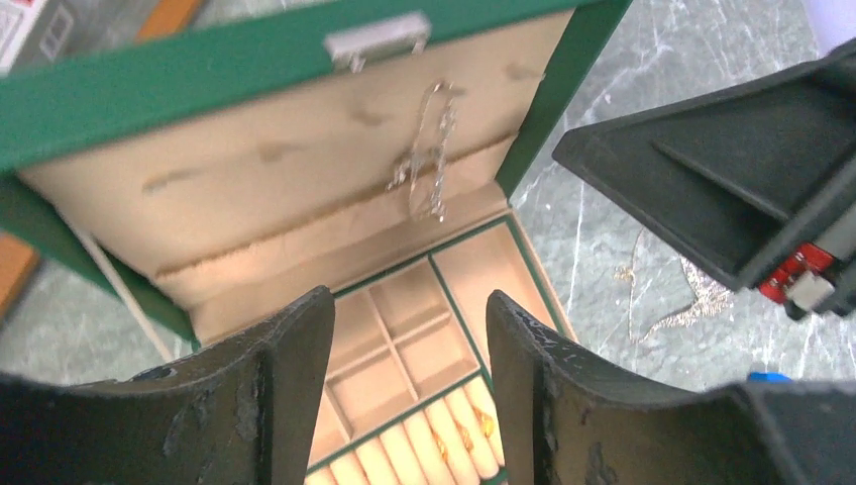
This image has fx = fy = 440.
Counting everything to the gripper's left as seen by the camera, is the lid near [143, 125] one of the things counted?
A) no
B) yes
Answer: B
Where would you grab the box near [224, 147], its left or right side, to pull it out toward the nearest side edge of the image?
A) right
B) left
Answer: B
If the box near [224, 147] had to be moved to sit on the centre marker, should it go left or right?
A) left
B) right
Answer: B
